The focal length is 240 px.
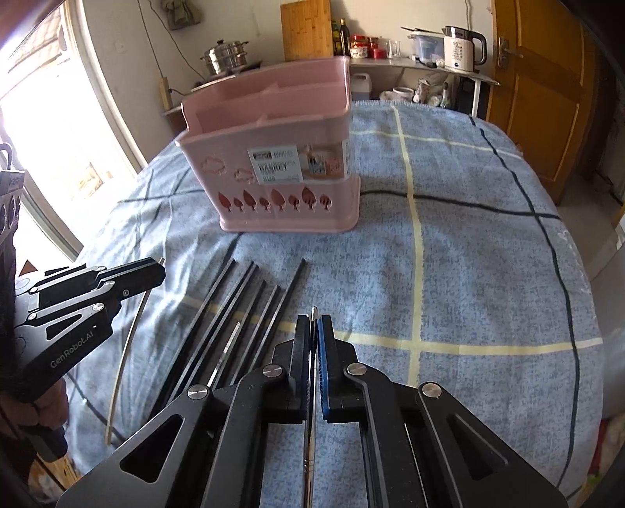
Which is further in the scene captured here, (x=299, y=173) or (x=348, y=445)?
(x=299, y=173)

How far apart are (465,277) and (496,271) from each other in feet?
0.115

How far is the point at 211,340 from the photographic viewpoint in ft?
0.559

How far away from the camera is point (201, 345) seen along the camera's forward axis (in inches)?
6.69

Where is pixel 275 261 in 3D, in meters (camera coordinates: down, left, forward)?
(-0.001, 0.031, 0.209)

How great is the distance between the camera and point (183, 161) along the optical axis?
39.0cm

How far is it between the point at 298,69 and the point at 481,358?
0.287 meters

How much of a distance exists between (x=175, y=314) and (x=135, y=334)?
57mm

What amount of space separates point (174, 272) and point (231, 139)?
0.480 feet

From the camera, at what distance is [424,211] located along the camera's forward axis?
21.3cm

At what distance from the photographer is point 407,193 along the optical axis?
0.761 ft

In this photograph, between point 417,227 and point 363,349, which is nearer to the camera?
point 363,349

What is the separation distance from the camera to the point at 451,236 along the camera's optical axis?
18.9cm

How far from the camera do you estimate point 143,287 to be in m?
0.141

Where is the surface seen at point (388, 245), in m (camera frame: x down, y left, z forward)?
(-0.015, -0.065, 0.196)

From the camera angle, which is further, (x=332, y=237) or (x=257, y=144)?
(x=332, y=237)

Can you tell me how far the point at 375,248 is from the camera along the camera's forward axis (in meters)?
0.197
